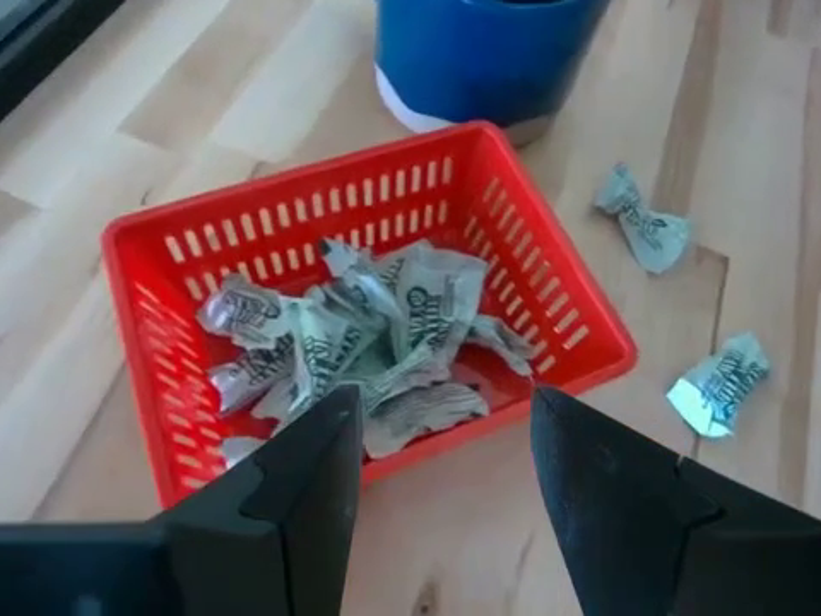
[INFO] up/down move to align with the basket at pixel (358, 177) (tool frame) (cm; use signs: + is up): 3.2
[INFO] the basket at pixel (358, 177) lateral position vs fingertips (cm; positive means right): -2.6
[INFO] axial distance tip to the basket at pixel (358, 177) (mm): 122
